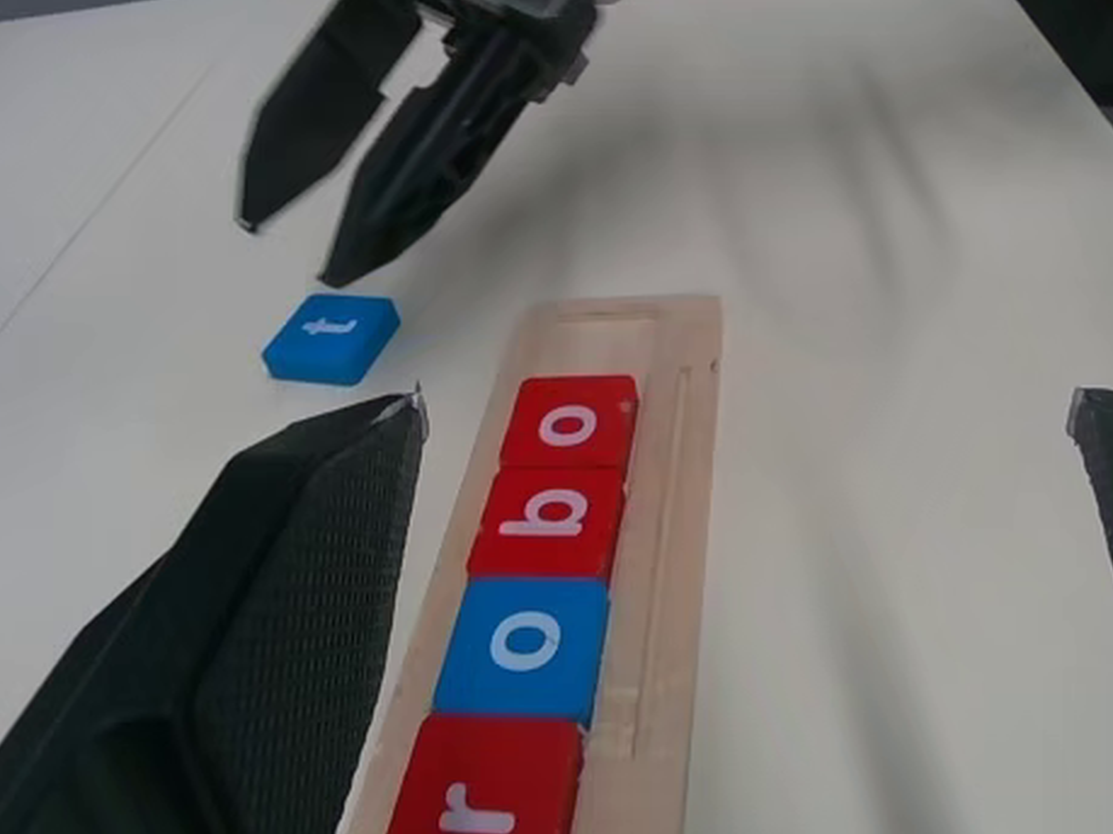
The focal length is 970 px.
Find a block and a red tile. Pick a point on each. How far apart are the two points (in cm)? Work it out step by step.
Block: at (488, 793), depth ≈ 18.2 cm
Red tile: at (554, 517), depth ≈ 23.4 cm
Difference across the image ≈ 4.4 cm
Depth difference = 23.4 - 18.2 = 5.2 cm
Distance = √(difference across the image² + depth difference²) = √(4.4² + 5.2²) = 6.8 cm
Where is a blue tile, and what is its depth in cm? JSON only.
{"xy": [330, 340], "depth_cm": 30.2}
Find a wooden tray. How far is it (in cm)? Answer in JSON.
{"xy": [660, 340], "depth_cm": 29.2}
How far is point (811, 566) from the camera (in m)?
0.22
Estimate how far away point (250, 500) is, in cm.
7.3
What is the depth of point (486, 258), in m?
0.34
